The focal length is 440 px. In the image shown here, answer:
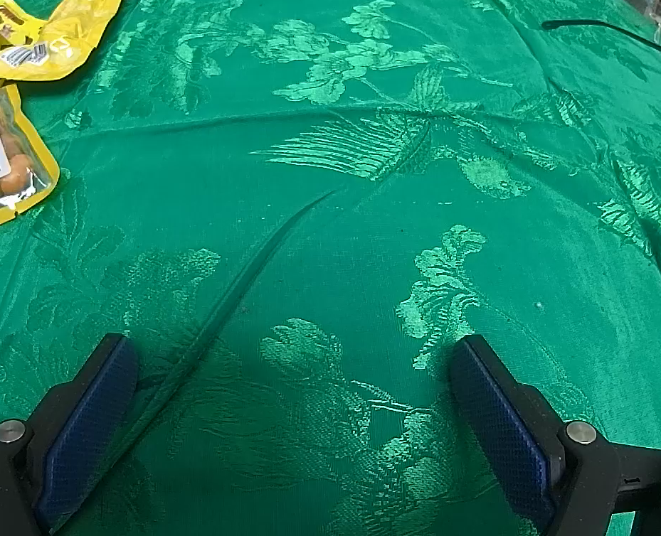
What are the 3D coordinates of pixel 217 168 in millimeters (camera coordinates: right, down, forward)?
(-41, -36, 153)

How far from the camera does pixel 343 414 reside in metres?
0.112

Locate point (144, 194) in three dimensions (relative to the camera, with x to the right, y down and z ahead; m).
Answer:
(-0.067, -0.026, 0.146)

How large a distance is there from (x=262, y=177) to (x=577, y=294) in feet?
0.389

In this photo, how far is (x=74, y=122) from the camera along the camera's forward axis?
0.542ft

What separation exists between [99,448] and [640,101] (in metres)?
0.302

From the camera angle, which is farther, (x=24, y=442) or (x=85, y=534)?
(x=85, y=534)

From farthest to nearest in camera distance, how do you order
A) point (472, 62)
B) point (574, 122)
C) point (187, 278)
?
point (472, 62)
point (574, 122)
point (187, 278)

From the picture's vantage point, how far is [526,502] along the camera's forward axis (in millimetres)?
70

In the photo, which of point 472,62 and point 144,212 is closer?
point 144,212

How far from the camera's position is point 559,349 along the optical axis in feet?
0.405

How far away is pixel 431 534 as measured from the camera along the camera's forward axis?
0.096 m

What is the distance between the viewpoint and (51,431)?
6.8 cm

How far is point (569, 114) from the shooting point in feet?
0.610

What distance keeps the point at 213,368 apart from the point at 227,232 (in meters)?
0.046

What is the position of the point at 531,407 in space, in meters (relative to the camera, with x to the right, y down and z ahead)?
(0.043, 0.031, 0.084)

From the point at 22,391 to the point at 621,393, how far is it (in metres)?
0.185

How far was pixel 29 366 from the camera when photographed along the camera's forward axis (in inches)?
4.30

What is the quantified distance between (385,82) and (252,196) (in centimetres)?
8.9

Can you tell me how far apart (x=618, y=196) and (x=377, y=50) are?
0.448 feet

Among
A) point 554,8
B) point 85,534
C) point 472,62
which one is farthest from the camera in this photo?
point 554,8

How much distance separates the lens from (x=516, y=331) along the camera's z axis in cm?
12.7
